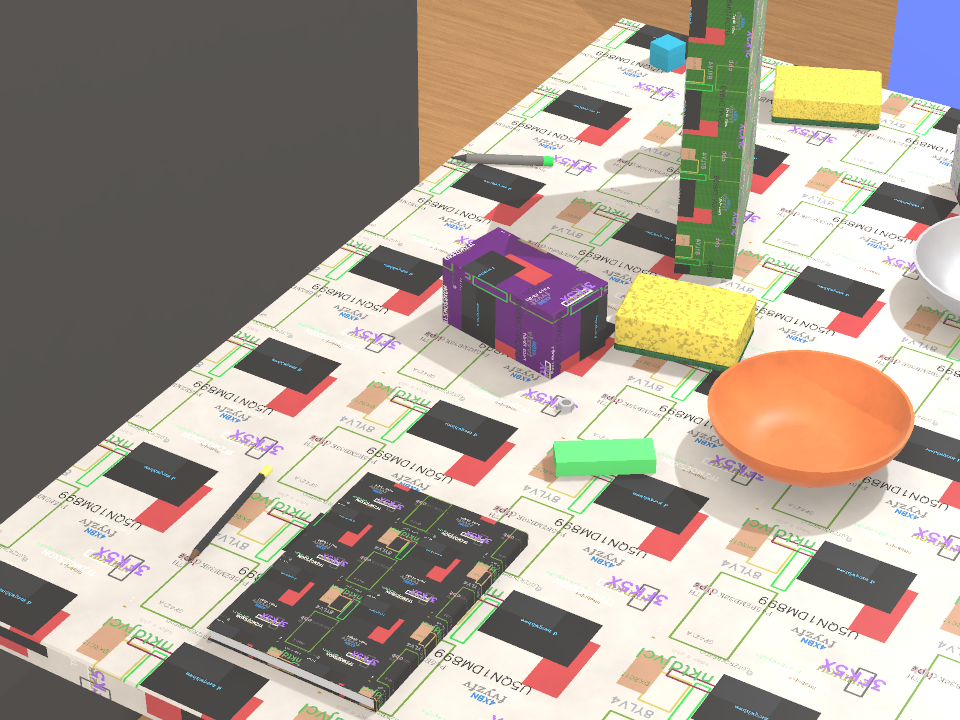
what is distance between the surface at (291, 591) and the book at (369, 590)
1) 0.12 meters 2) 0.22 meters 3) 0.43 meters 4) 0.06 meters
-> 4)
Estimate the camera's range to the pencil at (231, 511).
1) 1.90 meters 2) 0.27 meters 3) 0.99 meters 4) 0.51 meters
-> 1)
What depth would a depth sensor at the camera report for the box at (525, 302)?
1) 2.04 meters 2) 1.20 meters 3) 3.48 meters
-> 1)
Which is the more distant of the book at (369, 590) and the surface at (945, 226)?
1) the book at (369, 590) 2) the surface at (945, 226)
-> 2)
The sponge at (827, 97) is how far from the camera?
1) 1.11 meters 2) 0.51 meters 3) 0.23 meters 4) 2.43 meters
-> 4)
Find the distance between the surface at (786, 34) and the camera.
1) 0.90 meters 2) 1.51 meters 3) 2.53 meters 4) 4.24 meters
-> 4)
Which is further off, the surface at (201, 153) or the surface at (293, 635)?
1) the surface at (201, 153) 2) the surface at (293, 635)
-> 1)
